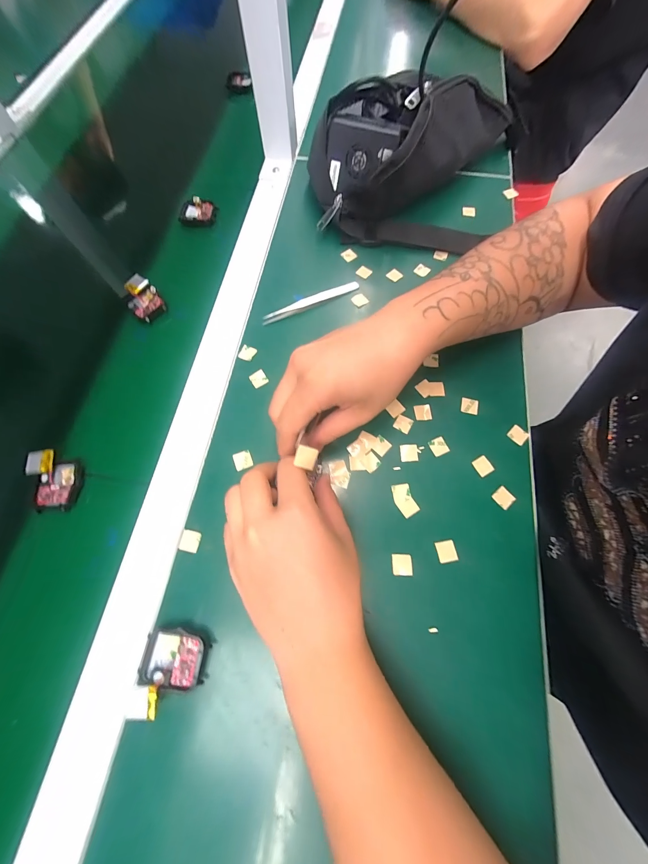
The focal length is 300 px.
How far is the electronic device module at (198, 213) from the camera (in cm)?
39.2
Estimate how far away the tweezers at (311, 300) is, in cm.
33.6
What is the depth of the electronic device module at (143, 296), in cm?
33.9
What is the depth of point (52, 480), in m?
0.263
